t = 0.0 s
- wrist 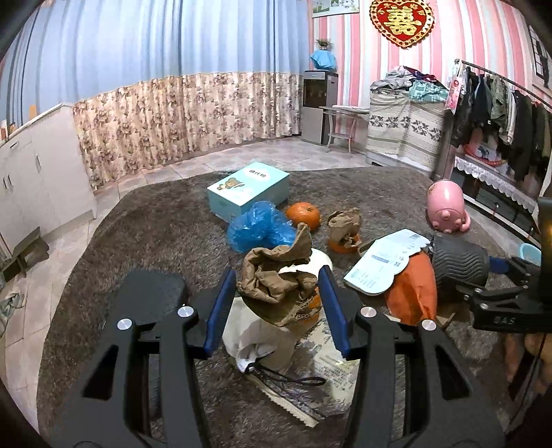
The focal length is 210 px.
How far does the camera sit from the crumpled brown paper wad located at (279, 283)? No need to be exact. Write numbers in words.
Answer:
eleven centimetres
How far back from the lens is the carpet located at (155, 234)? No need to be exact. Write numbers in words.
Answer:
twenty-seven centimetres
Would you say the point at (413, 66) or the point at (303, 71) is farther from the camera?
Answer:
the point at (303, 71)
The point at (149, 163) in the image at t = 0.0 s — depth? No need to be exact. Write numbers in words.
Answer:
one hundred eighty-eight centimetres
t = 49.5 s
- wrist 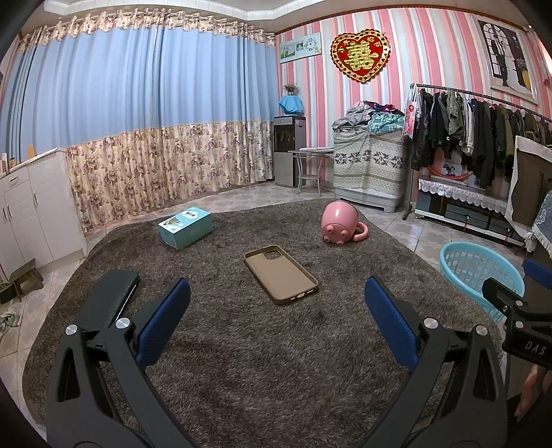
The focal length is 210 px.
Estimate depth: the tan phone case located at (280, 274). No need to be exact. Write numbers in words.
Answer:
thirty-four centimetres
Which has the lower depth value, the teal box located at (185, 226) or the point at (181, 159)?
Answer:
the teal box located at (185, 226)
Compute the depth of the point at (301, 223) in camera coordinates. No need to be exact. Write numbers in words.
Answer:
fifty-two centimetres
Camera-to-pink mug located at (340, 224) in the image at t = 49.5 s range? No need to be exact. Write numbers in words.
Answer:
forty-one centimetres
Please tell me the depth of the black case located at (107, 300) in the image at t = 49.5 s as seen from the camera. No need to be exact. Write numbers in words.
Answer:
twenty-four centimetres
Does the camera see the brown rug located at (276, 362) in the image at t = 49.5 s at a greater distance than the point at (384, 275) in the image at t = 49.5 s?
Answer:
no
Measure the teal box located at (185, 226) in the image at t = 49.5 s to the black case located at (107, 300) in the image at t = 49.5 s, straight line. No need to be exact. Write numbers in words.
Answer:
twenty-three centimetres
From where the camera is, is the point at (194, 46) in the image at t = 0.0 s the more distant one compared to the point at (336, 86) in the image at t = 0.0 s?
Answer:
no
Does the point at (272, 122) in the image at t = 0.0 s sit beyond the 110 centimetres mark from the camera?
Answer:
yes
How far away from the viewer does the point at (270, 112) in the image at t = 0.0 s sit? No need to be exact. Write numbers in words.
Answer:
two hundred fifty-five centimetres
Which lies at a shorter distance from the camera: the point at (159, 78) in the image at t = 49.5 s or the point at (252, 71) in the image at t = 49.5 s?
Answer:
the point at (159, 78) in the image at t = 49.5 s
